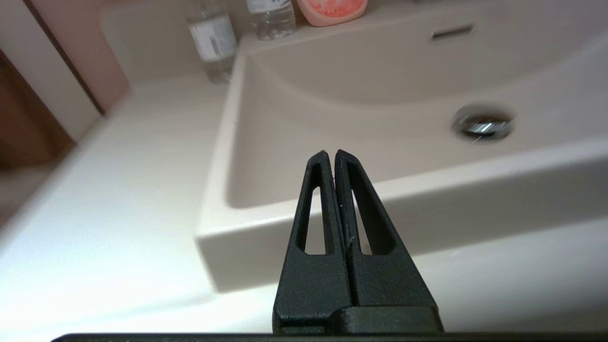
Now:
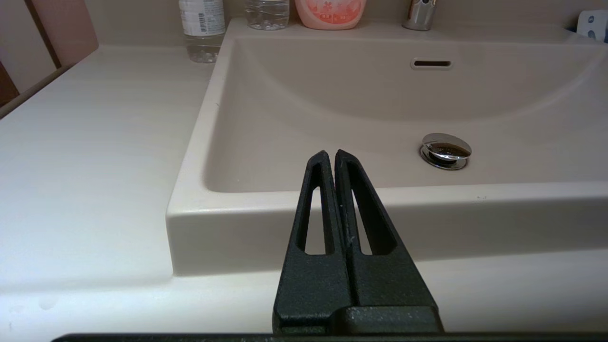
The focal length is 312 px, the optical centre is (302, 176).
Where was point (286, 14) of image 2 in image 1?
[291, 19]
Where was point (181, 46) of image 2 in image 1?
[201, 71]
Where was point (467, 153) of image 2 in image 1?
[508, 119]
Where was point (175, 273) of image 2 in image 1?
[214, 291]
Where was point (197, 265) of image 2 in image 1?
[233, 280]
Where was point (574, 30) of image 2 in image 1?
out of view
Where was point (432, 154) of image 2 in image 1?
[467, 129]
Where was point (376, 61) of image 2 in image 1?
[391, 45]
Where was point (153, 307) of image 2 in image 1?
[199, 324]
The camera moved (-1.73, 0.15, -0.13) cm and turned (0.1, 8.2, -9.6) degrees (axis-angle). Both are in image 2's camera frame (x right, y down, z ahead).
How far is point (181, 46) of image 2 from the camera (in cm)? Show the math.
Same point in image 1: (201, 71)
Lens distortion: small
Corrected for the turn = (201, 71) rotated by (-0.1, -8.2, 9.6) degrees = (170, 46)
Parallax in x = 170 − 181 = -11 px
Pixels from centre = 170 − 302 = -132 px
Depth = (focal length × move right − pixels from centre × move ahead) / parallax = (312 × (-1.73) − (-132) × (-0.13)) / (-11) = (-539.76 − 17.16) / (-11) = -556.92 / (-11) = 50.6 cm
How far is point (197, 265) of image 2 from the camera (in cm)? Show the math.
Same point in image 1: (233, 280)
Lens distortion: small
Corrected for the turn = (233, 280) rotated by (-0.1, -8.2, 9.6) degrees = (167, 268)
Parallax in x = 167 − 197 = -30 px
Pixels from centre = 167 − 302 = -135 px
Depth = (focal length × move right − pixels from centre × move ahead) / parallax = (312 × (-1.73) − (-135) × (-0.13)) / (-30) = (-539.76 − 17.55) / (-30) = -557.31 / (-30) = 18.6 cm
